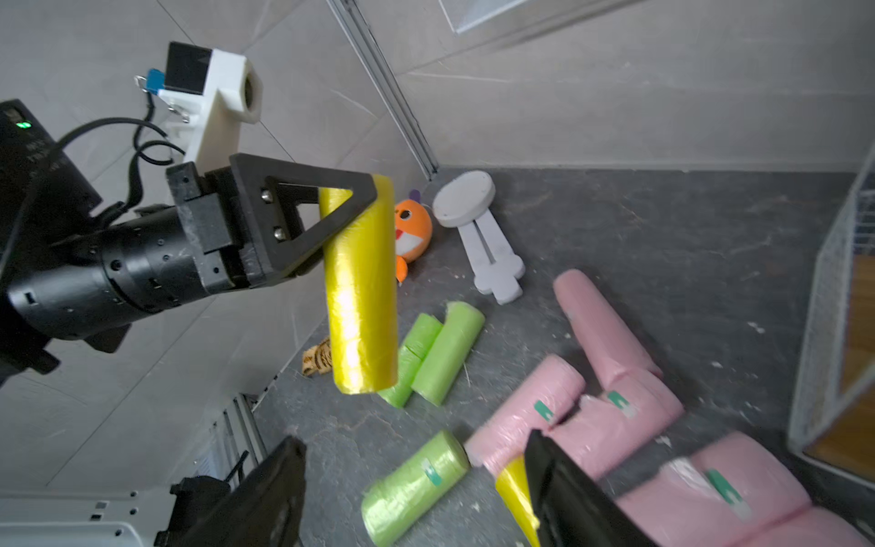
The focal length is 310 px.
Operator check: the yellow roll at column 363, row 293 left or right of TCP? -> Left.
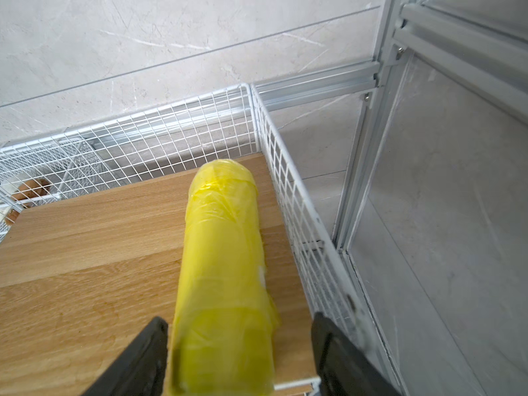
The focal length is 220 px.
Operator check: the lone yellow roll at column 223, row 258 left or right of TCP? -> Left.
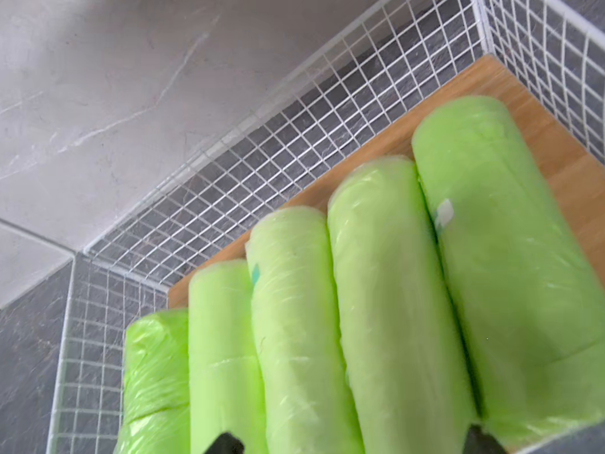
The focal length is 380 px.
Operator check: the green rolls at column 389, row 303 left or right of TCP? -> Right.
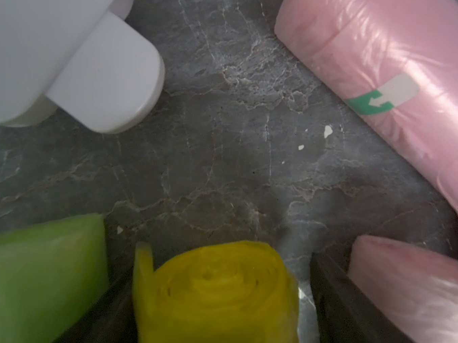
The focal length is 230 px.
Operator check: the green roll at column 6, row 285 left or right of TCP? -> Left.
